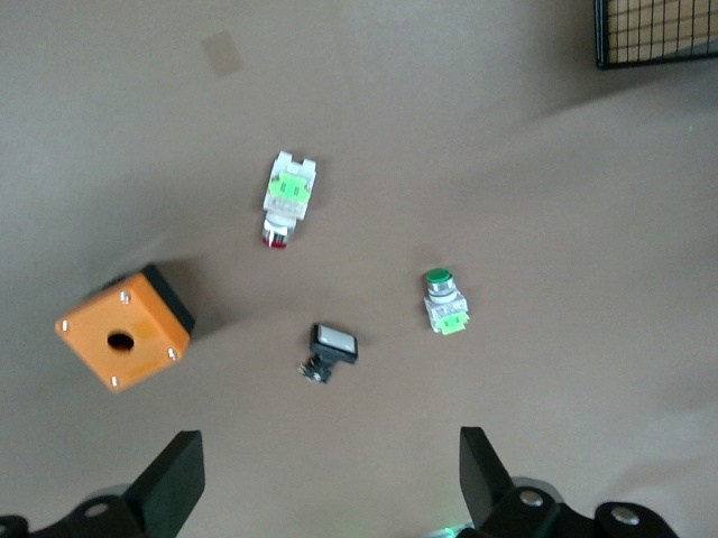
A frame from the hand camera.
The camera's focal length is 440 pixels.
### In the wrist camera image, what side-to-side and up-down translation aligns the tool tip with the bright green block @ [290, 187]? Roughly is fine.
Needs 0.05 m to the left and 0.12 m up to point at the bright green block @ [290, 187].

### Would moving the gripper 0.5 m in its pointing direction leave it still before the bright green block @ [290, 187]?
No

